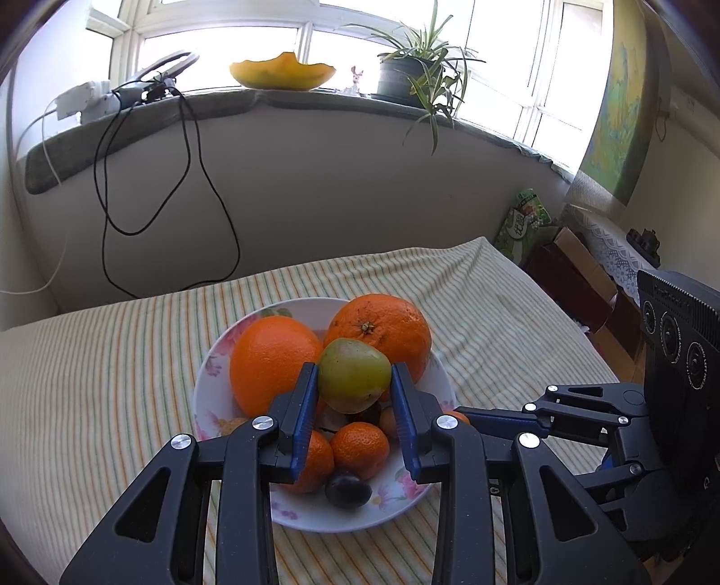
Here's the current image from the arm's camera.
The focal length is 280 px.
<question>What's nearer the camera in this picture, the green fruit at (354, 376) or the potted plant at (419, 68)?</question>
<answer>the green fruit</answer>
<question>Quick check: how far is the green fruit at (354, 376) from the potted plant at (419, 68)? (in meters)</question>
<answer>around 0.480 m</answer>
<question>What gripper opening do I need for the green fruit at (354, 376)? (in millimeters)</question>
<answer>around 30 mm</answer>
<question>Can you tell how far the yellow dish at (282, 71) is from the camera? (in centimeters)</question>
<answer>around 28.8 cm</answer>
